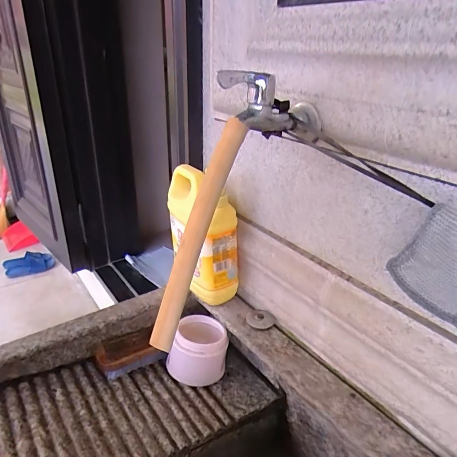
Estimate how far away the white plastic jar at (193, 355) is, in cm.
63.8
